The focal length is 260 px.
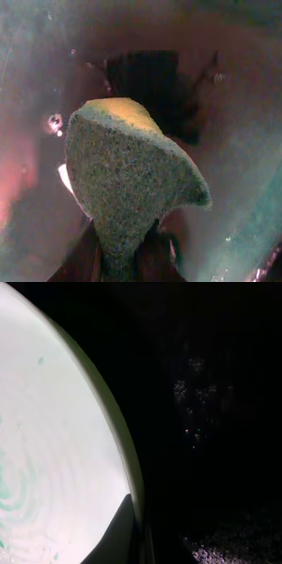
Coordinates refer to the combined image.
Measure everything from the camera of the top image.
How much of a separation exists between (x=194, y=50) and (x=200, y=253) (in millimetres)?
92

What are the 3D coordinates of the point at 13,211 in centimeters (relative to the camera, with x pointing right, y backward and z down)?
(-6.2, -11.7, 3.4)

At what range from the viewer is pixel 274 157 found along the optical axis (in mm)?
112

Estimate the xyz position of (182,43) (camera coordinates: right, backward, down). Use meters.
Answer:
(0.016, -0.099, -0.037)

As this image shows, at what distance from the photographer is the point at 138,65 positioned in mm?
101

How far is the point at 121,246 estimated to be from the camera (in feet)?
0.252

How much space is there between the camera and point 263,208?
0.388 feet

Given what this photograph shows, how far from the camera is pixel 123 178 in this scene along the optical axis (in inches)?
2.95

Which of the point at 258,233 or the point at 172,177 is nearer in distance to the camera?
the point at 172,177

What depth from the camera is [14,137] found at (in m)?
0.108

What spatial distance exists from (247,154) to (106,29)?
0.077 m

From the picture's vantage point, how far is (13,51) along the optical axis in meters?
0.098

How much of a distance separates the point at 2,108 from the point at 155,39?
0.229 ft

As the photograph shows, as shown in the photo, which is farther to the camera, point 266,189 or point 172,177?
point 266,189

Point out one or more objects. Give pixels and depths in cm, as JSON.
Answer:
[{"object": "sponge", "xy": [127, 176], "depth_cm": 7.5}]

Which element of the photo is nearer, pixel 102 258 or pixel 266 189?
pixel 102 258

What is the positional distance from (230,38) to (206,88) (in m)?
0.020

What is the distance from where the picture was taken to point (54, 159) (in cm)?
11.1
